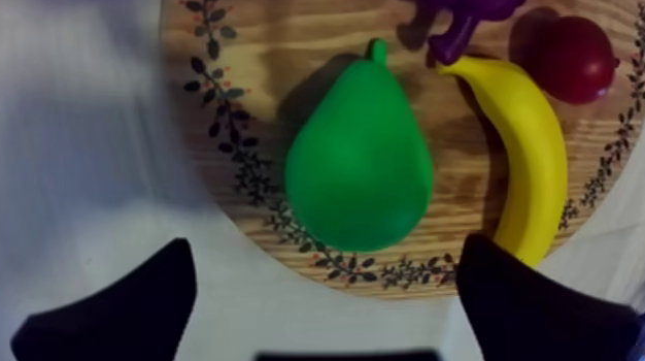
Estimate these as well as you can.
[request] Give me the depth of point <287, 146>. In cm, please. Reply in plain English.
[reply] Estimated at 20.6 centimeters.
[request] Estimate how far from the lens point <611, 263> is. In cm, please. Reply in plain English.
[reply] About 30.1 centimeters from the camera.
[request] Taking depth into account, what's the distance between point <451, 71> and point <615, 171>? In cm, please. Reply in plain English.
[reply] Close to 17.3 centimeters.
